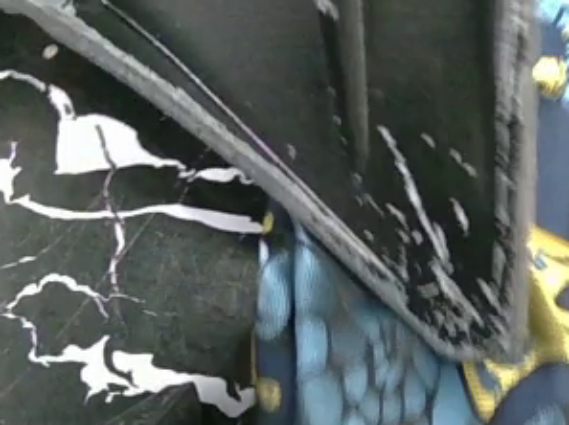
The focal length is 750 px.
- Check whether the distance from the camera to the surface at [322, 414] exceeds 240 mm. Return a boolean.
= false
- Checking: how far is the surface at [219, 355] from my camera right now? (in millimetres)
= 154
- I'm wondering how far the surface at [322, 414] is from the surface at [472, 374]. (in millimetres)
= 22
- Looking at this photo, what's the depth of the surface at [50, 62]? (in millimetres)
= 171
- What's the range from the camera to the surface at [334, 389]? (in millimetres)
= 105
